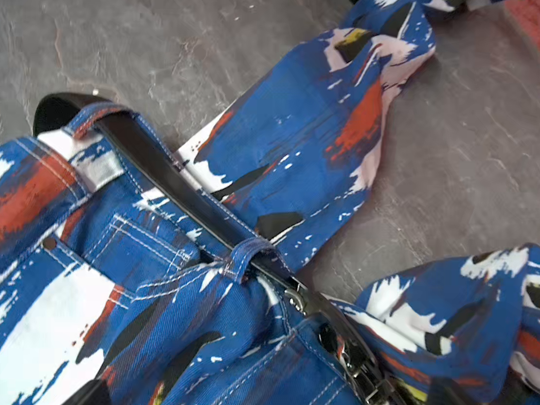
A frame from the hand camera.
(1) Distance from the jaw tips to the trousers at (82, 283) along the approach axis? No need to be exact. Spell it out.
Solution: Ten centimetres
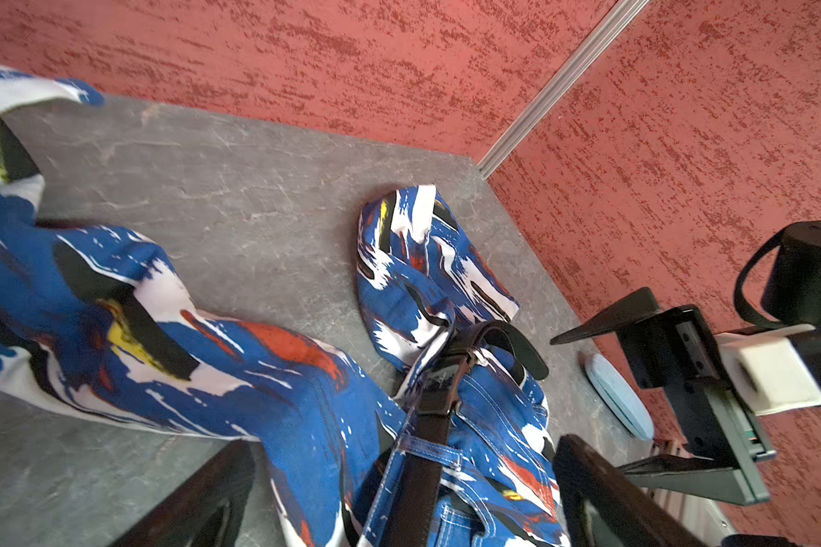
(2) Distance from the jaw tips to the black belt along the approach axis? No need to be exact. Spell it out.
Solution: Six centimetres
